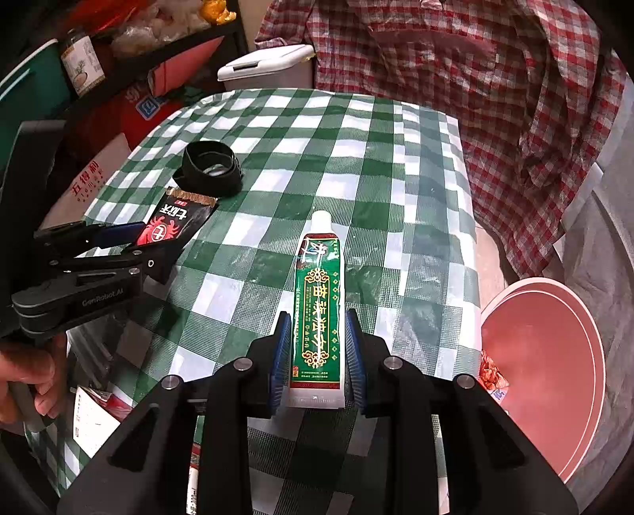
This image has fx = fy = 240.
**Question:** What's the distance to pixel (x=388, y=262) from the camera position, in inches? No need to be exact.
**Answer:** approx. 6 in

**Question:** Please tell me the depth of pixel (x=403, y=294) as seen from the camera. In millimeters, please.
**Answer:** approx. 142 mm

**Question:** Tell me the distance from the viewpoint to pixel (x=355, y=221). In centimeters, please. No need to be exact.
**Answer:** approx. 17 cm

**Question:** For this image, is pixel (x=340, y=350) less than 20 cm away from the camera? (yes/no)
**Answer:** yes

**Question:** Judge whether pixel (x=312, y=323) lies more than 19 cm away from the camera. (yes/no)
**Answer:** no

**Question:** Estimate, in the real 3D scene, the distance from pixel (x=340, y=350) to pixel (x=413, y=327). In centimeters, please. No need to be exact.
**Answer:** approx. 5 cm

